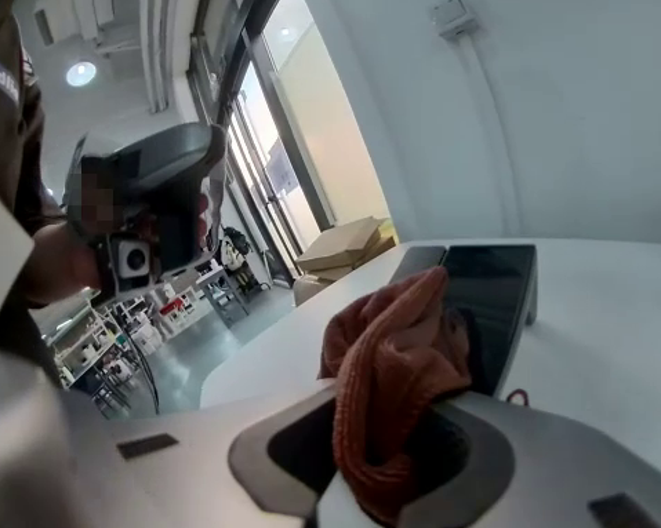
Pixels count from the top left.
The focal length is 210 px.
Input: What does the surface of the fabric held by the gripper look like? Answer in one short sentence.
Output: It looks soft and fuzzy, with creases and a thick ridged edge.
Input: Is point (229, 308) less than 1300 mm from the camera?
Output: no
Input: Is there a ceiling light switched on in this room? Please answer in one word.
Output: Yes
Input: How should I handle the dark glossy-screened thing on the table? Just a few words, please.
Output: Gently, without scratching or pressing the screen.
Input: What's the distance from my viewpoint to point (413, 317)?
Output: 89 mm
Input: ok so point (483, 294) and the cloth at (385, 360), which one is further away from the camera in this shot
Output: point (483, 294)
